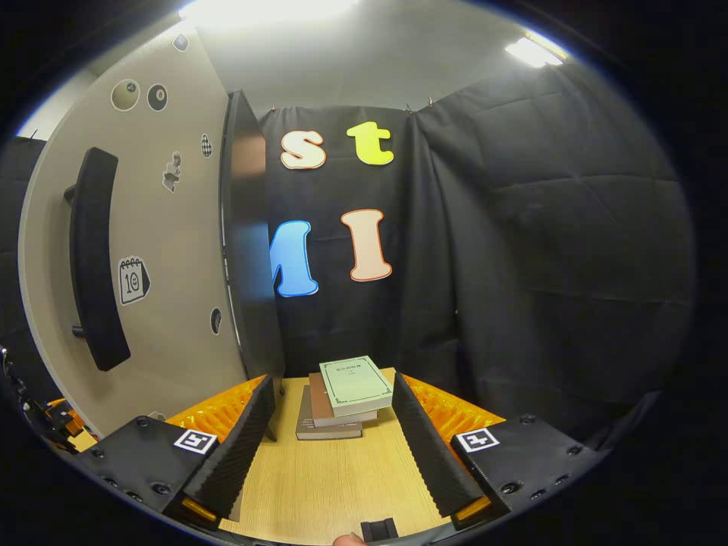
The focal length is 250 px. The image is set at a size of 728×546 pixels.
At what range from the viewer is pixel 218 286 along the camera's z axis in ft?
1.047

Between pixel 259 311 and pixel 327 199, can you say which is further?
pixel 327 199

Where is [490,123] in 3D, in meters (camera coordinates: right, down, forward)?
(0.467, -0.587, 0.609)

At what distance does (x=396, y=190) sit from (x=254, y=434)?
977 millimetres

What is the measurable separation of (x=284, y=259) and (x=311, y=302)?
0.197 meters

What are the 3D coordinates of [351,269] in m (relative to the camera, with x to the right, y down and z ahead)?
(-0.045, -0.014, 0.876)

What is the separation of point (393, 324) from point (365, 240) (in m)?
0.386

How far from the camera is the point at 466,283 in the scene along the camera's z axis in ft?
2.612

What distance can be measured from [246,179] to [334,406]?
1.970ft

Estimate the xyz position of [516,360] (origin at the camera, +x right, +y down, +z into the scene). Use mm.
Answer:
(505, 310, 625)

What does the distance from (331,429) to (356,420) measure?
0.218 ft

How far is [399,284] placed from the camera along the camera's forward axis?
922 millimetres

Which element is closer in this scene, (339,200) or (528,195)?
(528,195)

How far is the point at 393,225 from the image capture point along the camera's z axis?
91.5cm

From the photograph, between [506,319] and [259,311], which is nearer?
[259,311]

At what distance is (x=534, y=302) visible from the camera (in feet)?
1.954

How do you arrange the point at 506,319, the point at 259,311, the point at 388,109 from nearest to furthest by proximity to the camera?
1. the point at 259,311
2. the point at 506,319
3. the point at 388,109

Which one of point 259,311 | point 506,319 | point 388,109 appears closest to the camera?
point 259,311

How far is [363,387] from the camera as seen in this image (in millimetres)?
546

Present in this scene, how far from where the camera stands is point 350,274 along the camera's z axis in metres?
0.876

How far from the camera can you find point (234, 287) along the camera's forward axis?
35.5cm

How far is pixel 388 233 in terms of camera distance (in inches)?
35.86

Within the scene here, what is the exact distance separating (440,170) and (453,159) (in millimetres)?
86
